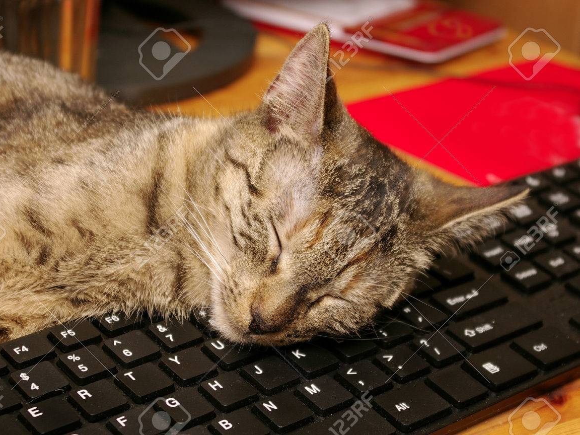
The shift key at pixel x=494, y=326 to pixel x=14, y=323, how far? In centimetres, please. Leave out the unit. 19.1
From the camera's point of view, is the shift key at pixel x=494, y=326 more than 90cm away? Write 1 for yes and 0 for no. 0
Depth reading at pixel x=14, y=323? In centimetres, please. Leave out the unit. 42.4
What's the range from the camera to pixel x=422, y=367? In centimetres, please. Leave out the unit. 39.7
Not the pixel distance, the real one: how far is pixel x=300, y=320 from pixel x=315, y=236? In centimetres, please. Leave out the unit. 3.4
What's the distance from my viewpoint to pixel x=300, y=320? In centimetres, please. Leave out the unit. 42.1
